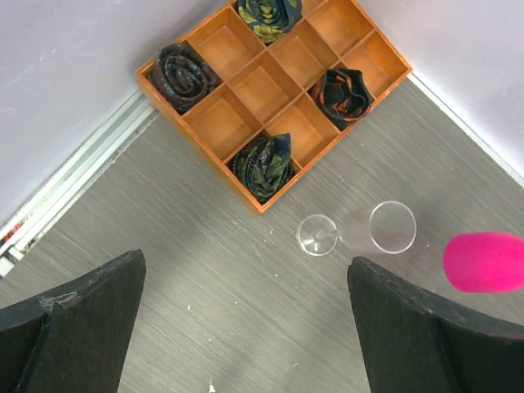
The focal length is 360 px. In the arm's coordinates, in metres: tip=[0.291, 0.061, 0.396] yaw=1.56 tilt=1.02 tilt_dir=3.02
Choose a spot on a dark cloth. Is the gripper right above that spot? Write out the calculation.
Dark cloth: pixel (182, 77)
Spot straight below the gripper: (197, 264)
Error right in the image ≈ -0.032 m
Error up in the image ≈ 0.252 m
Image right, in the arm's axes = (cos(yaw), sin(yaw)) = (cos(1.56), sin(1.56)) = (0.011, 1.000)
Image up, in the arm's axes = (-sin(yaw), cos(yaw)) = (-1.000, 0.011)
Move = error right · image right + error up · image up = -0.032 · (0.011, 1.000) + 0.252 · (-1.000, 0.011) = (-0.252, -0.029) m
Goal = tip + move = (0.291, 0.061) + (-0.252, -0.029) = (0.039, 0.032) m
Length of the move = √((-0.252)² + (-0.029)²) = 0.254 m
Lined up (within 0.02 m)? 0.254 ≥ 0.02, so no
